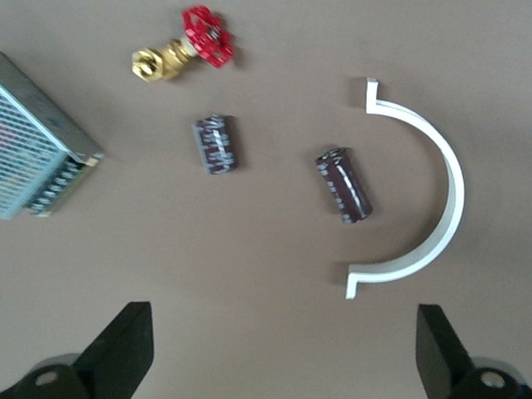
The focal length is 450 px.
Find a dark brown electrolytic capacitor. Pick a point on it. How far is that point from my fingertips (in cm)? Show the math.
Where the fingertips would meet: pixel (284, 328), depth: about 16.4 cm
Dark brown electrolytic capacitor: pixel (335, 168), depth: about 38.5 cm
Forward = object depth - fingertip depth = 38.5 - 16.4 = 22.1 cm
Right of the fingertips: about 3.0 cm
Down from the fingertips: about -5.4 cm
Total distance = sqrt(forward^2 + right^2 + down^2) = sqrt(22.1^2 + 3.0^2 + (-5.4)^2) = 22.9 cm
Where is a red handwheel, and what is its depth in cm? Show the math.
Location: (207, 35)
Opposite edges: (190, 8), (226, 63)
Apparent size = sqrt((226 - 190)^2 + (63 - 8)^2) = 66 px
True size: about 5.0 cm
Distance from the camera = focal length * true size / apparent size = 450 * 5.0 / 66 = 34.1 cm
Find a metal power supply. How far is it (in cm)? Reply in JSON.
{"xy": [9, 142], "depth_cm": 38.7}
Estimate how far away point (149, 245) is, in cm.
44.3
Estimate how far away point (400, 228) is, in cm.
41.8
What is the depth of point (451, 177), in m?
0.383
